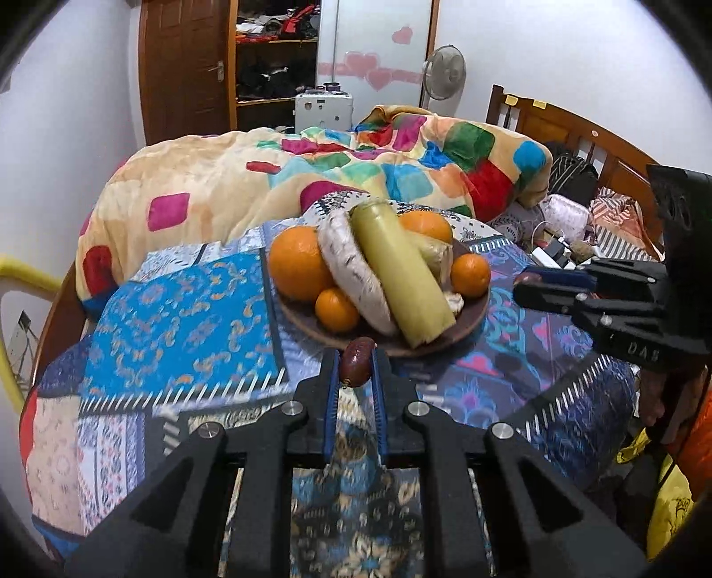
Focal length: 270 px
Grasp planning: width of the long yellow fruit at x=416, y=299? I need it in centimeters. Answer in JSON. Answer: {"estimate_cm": 3.3}
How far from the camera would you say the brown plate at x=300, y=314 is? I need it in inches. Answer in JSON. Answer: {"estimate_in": 8.0}
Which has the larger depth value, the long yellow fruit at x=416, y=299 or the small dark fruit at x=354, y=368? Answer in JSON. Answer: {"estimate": "long yellow fruit"}
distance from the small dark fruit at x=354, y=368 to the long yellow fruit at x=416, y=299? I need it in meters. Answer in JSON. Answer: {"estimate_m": 0.070}
